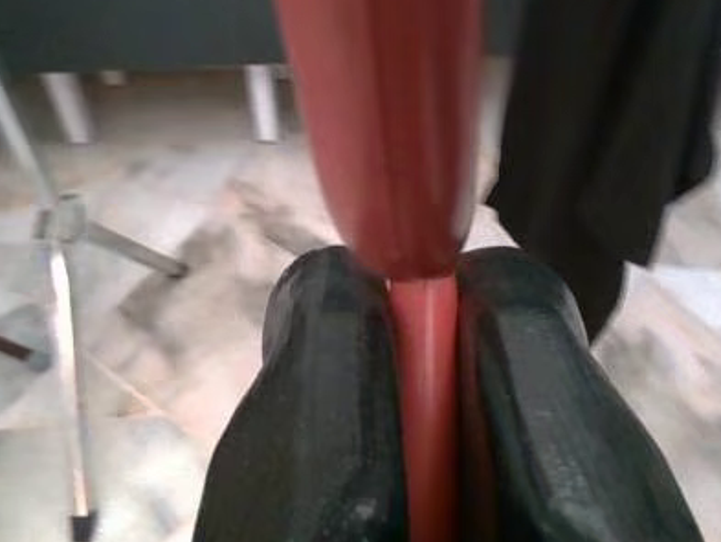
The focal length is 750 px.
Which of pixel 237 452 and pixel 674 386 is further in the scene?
pixel 674 386

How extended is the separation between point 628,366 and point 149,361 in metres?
0.675

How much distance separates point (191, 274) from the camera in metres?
1.199

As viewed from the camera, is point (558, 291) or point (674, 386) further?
point (674, 386)

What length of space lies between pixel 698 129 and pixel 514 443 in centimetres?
55.0

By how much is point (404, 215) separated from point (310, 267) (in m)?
0.016

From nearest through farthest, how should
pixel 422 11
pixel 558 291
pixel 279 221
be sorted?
pixel 422 11 → pixel 558 291 → pixel 279 221

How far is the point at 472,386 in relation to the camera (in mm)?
72

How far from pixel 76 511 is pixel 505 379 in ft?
3.037

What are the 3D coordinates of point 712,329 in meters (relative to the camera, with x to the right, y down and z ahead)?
(0.504, 0.083, 1.066)

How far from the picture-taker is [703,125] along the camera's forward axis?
543 mm

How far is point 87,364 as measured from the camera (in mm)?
1077

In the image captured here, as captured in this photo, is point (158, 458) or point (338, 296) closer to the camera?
point (338, 296)

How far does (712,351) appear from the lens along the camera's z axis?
1038 mm

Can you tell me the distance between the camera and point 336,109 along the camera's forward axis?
0.068 m

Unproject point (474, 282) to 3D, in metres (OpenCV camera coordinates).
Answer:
(0.012, 0.001, 0.082)

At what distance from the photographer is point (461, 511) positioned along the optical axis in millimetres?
75

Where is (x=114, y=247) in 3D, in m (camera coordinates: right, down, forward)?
(-0.328, -0.033, 0.983)

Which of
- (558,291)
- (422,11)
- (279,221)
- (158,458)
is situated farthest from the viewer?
(279,221)

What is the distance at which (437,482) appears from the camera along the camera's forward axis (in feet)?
0.247

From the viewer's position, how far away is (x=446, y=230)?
77mm

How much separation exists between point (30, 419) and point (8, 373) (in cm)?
9.9

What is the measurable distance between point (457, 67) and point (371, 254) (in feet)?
0.074
